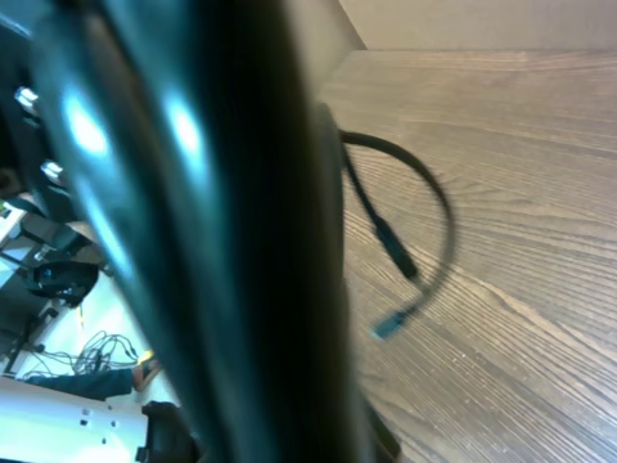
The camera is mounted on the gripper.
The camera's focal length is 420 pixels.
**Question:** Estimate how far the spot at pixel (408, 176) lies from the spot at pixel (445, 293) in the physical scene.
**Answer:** 228 millimetres

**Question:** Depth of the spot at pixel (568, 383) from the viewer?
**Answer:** 383 millimetres

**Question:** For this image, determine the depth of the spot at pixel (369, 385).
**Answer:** 505 millimetres

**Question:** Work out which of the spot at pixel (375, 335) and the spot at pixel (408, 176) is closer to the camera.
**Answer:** The spot at pixel (375, 335)

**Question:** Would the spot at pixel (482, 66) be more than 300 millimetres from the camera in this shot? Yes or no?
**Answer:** Yes

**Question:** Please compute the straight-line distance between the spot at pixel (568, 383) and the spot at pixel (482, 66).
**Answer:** 543 millimetres

